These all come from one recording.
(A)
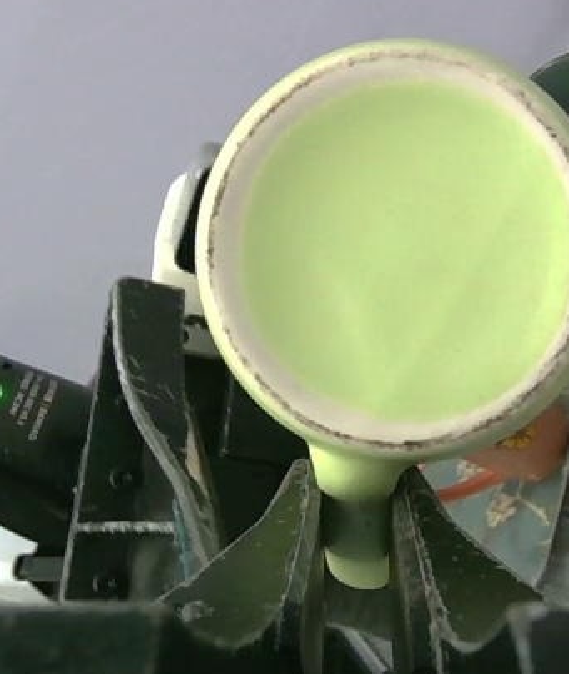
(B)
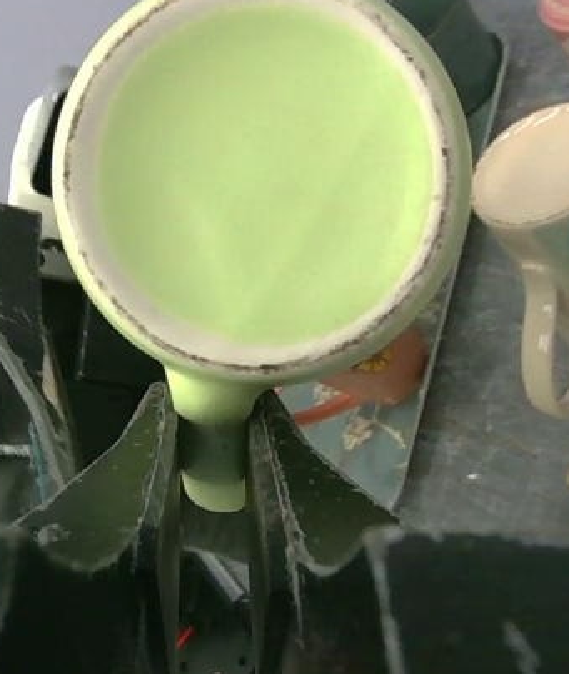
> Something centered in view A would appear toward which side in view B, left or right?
left
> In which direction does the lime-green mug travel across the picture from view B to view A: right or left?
right
